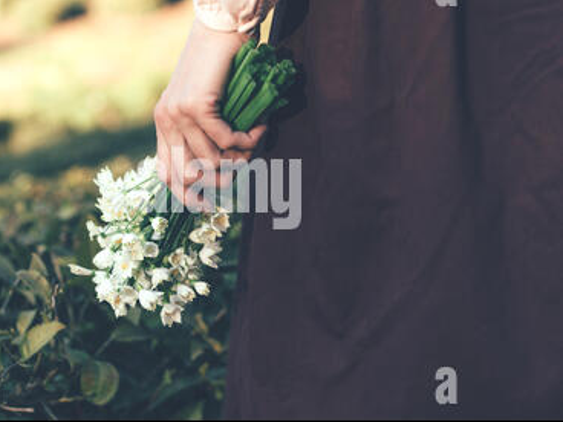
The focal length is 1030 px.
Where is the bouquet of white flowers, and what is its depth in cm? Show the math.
Location: (159, 233)
Opposite edges: (113, 309), (273, 49)
Span in the image = √((273 − 113)² + (309 − 49)²) = 305 px
Physical span ≈ 26.8 cm
Distance = focal length × physical span ÷ span in the image = 1030 × 26.8 ÷ 305 = 90.5 cm
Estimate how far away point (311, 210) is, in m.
0.85
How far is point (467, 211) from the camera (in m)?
0.80
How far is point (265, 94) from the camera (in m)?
0.83
